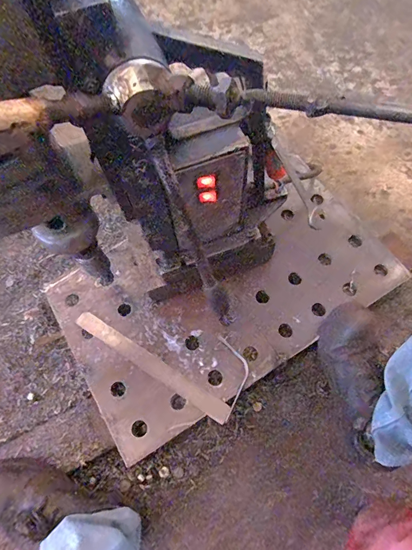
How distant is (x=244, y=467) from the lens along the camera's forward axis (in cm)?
65.3

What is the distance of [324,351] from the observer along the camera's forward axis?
2.111ft

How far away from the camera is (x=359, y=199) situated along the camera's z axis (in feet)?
2.87

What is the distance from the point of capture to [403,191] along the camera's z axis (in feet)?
2.94

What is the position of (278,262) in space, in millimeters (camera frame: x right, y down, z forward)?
(143, -24, 704)

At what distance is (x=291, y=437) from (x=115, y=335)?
38.0cm

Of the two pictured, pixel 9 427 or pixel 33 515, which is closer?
pixel 33 515

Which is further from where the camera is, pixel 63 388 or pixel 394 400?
pixel 63 388

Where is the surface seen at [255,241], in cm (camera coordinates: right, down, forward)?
(8.4, -5.7, 61.2)

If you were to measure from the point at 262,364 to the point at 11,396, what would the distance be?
1.635 feet

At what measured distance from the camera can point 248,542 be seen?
608 millimetres

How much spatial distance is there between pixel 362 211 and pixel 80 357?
706 mm

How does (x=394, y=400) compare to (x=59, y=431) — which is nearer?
(x=394, y=400)

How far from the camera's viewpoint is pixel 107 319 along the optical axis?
2.232 feet

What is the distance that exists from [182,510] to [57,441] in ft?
0.82

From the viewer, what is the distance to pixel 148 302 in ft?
2.22

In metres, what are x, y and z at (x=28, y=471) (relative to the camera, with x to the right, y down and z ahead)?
(-0.286, 0.316, 0.580)

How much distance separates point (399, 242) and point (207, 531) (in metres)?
0.72

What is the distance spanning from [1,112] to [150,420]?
1.674ft

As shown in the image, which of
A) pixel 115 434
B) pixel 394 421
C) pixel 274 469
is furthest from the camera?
pixel 274 469

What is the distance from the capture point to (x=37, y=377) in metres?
0.73

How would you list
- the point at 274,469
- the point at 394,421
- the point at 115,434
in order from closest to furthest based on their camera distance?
the point at 394,421, the point at 115,434, the point at 274,469

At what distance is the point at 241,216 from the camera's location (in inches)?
22.68
